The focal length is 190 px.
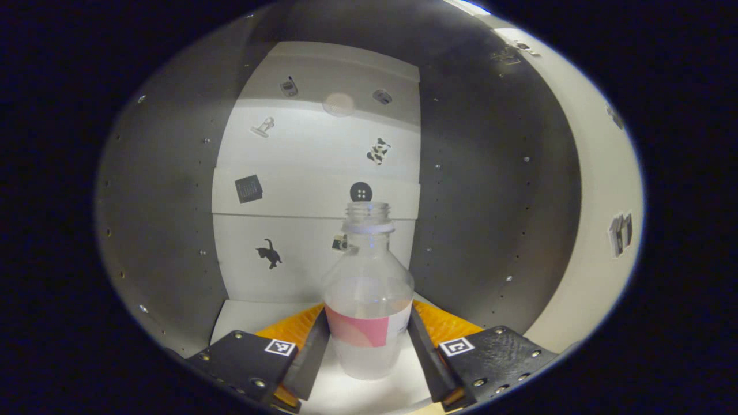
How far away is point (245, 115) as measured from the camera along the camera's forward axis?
21.9cm

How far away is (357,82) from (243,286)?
0.494m

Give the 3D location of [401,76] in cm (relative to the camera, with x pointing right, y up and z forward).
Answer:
(8.0, 36.6, 32.6)

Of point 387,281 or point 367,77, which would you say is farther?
point 367,77

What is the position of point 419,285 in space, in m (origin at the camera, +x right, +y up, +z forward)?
(0.103, -0.169, 0.334)

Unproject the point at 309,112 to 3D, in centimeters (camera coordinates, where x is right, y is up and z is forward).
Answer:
(-10.1, 19.3, 26.3)

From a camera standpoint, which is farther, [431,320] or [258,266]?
[258,266]

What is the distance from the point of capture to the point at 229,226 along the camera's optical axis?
0.229m

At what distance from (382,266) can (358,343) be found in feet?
0.223

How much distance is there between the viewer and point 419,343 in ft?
0.265

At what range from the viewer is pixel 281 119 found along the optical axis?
247mm

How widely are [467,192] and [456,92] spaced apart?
0.708ft

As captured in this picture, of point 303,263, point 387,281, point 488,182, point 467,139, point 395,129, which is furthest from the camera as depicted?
point 395,129

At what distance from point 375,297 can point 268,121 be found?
31.5 centimetres

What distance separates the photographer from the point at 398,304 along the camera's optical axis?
0.312ft

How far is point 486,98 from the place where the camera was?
188 mm

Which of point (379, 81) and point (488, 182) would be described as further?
point (379, 81)

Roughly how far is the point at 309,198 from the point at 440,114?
298 millimetres

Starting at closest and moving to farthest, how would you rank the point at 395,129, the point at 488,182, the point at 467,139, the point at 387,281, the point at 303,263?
1. the point at 387,281
2. the point at 488,182
3. the point at 467,139
4. the point at 303,263
5. the point at 395,129

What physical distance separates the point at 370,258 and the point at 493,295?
21.0 cm

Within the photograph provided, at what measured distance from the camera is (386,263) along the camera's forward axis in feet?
0.344

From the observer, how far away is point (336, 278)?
0.341 ft

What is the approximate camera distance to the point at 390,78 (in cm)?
31.6
